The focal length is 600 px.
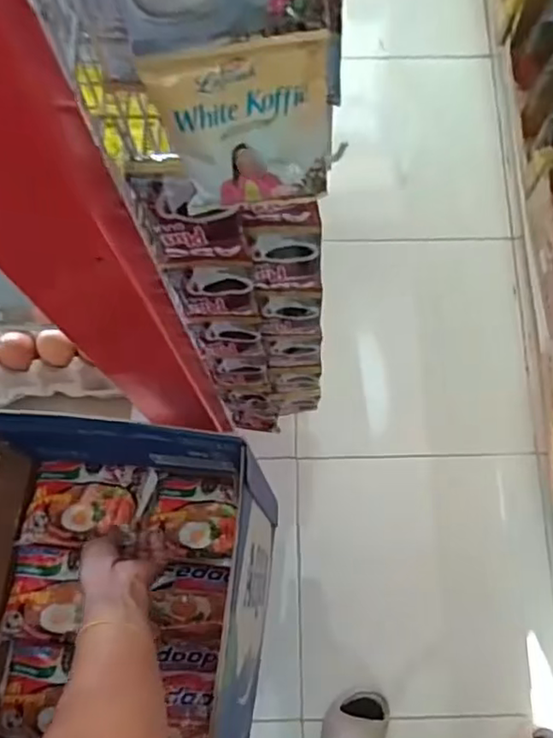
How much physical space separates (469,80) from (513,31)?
71.6 cm

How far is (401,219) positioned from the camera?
104.77 inches

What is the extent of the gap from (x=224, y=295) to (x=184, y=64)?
0.987 ft

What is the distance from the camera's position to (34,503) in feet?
2.212

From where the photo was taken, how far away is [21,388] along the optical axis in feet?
2.581

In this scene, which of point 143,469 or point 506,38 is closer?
point 143,469

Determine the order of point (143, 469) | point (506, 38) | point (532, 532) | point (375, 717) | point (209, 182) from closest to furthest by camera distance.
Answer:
point (209, 182), point (143, 469), point (375, 717), point (532, 532), point (506, 38)

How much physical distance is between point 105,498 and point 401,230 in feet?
7.386

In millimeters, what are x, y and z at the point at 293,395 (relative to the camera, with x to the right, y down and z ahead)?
(27, 44, 909)

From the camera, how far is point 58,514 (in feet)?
2.179

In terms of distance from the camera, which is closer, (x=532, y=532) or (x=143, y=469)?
(x=143, y=469)

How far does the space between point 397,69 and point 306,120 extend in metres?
2.309

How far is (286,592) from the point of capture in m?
1.520

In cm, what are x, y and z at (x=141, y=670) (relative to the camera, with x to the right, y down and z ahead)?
(-9.0, 20.3, 38.8)

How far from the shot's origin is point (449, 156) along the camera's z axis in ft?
7.537

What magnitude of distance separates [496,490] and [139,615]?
1.190m

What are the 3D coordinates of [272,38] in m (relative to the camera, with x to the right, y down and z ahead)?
(-0.001, -0.139, 0.275)

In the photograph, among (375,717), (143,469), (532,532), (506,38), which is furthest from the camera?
(506,38)

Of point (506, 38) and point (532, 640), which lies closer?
point (532, 640)

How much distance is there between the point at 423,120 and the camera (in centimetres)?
235.0

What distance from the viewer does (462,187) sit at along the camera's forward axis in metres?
2.335

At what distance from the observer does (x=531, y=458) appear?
4.233 feet

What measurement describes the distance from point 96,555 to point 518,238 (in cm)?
124.5
